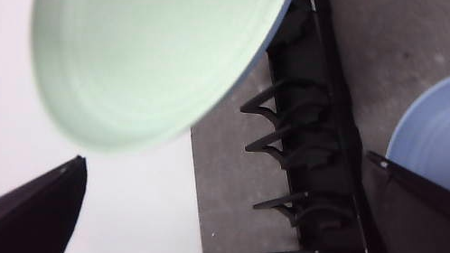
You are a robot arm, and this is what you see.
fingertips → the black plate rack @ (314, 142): 33.2 centimeters
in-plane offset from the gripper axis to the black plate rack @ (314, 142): right: 9.7 centimeters / down: 14.4 centimeters
